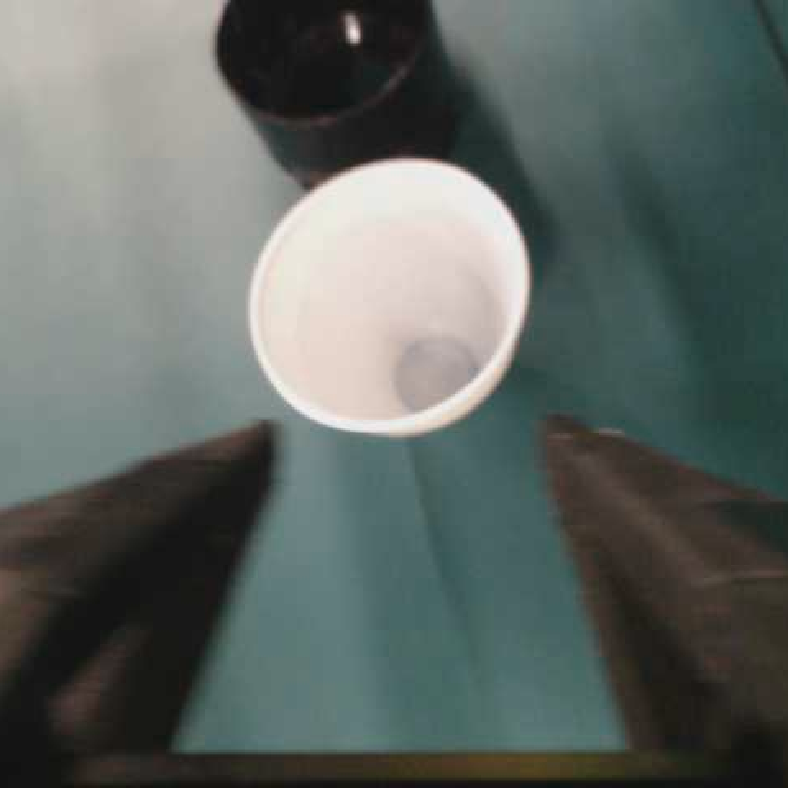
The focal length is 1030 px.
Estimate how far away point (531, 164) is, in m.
0.36
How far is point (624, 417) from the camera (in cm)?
33.4
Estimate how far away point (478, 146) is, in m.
0.37
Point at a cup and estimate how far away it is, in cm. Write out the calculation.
Pixel: (340, 82)
Edge pixels: (233, 93), (453, 93)
Apparent size = 453 − 233 = 220 px
Actual size ≈ 7.7 cm
Distance = focal length × actual size / apparent size = 1030 × 7.7 / 220 = 36.0 cm
